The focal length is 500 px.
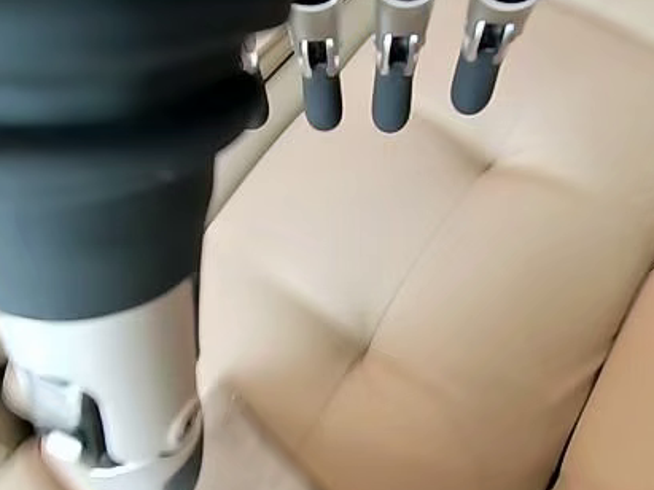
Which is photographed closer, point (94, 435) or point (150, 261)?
point (150, 261)

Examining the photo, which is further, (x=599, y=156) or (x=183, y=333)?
(x=599, y=156)

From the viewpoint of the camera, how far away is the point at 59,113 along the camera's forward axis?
0.05 metres

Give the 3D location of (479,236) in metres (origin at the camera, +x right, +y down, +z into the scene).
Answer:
(0.139, -0.009, 0.470)

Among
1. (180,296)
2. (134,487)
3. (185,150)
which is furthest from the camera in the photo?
(134,487)

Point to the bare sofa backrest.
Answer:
(479,277)

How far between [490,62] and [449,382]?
31.2 cm

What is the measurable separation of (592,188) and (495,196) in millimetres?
88

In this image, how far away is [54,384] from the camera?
80mm

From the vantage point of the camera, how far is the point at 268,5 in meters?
0.06

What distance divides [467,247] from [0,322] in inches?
17.00

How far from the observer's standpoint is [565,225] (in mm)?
471

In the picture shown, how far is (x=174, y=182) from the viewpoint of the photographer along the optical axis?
0.204ft

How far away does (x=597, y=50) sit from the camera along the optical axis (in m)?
0.53

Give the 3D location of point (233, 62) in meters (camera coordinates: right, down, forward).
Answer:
(-0.012, -0.024, 0.063)

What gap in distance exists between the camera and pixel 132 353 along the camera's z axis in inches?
3.16

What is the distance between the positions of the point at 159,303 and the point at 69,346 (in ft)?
0.05

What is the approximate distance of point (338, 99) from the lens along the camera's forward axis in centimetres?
19.2
